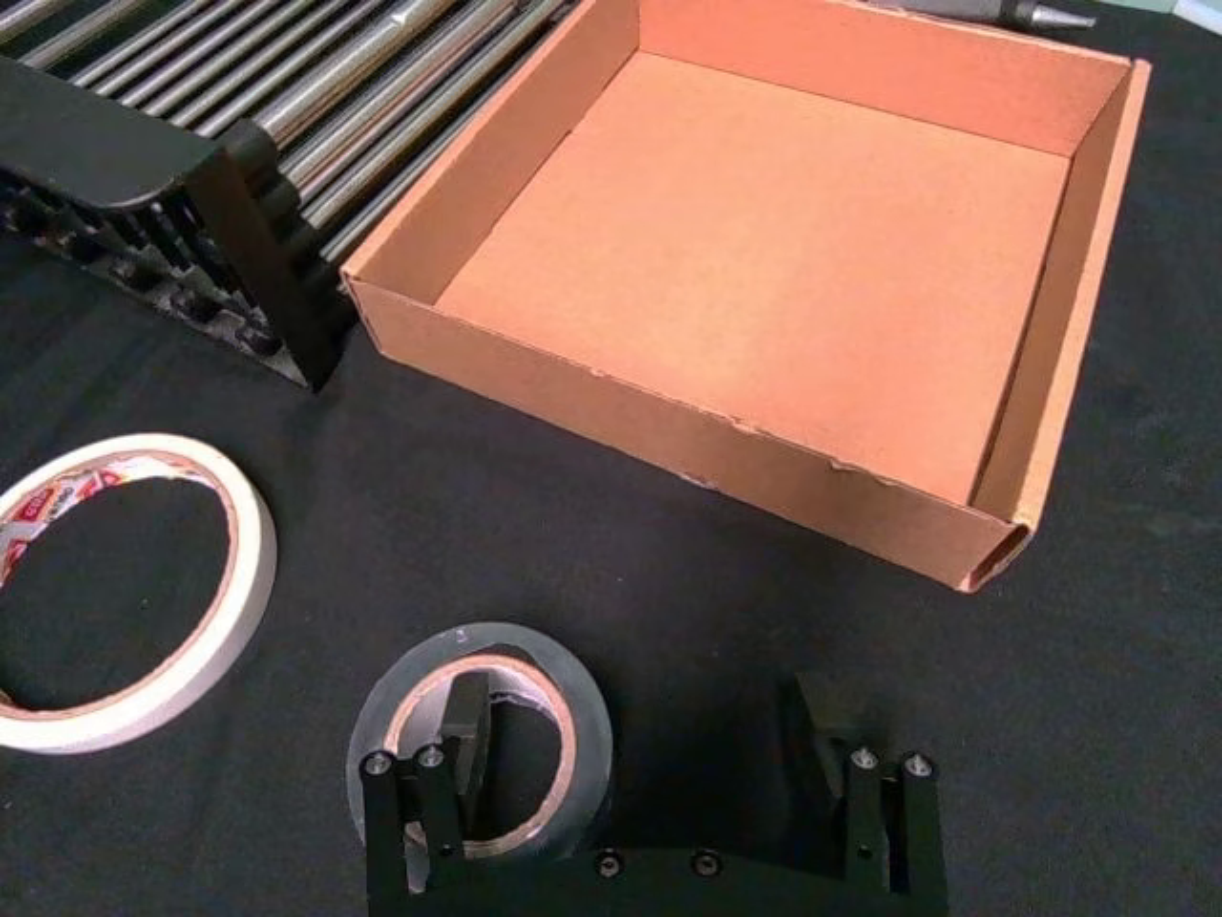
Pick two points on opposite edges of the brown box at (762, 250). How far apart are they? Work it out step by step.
Real size ~ 19.9 cm
Edge pixels: (435, 166), (1086, 334)
Size in the image = sqrt((1086 - 435)**2 + (334 - 166)**2) = 672 px
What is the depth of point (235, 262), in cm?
19.9
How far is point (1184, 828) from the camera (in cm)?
17.2
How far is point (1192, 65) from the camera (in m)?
0.314
